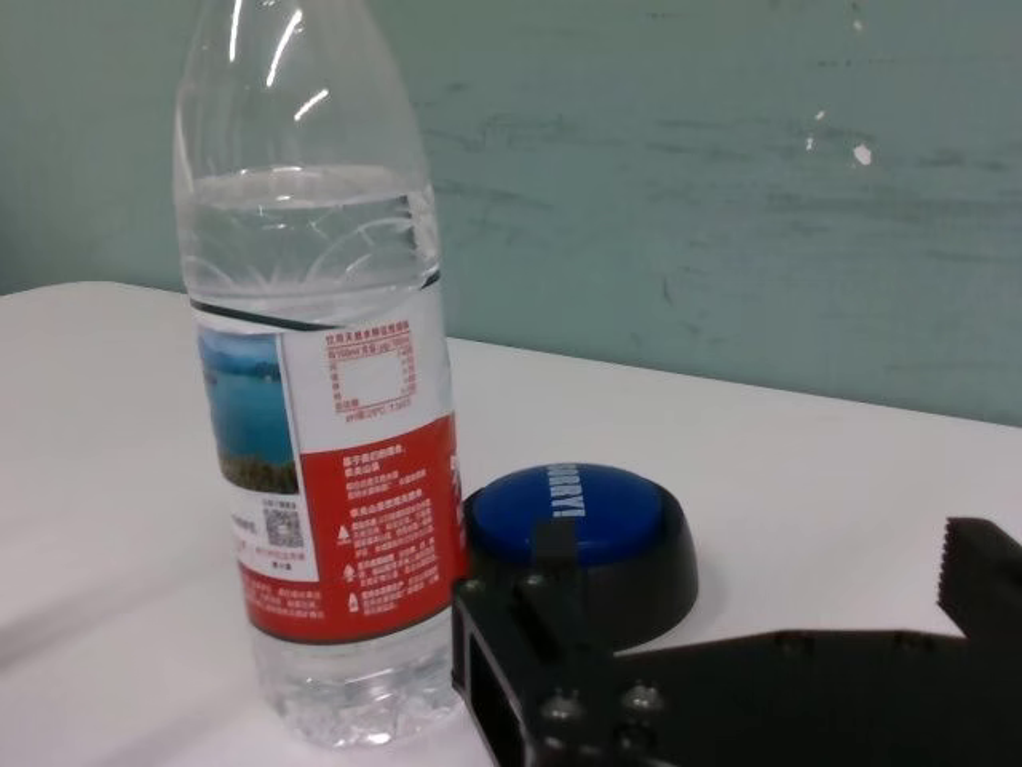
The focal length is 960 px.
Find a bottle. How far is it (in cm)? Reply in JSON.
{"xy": [304, 195], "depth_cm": 22.3}
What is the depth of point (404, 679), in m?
0.263
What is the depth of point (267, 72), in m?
0.224
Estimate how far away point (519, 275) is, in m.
0.613
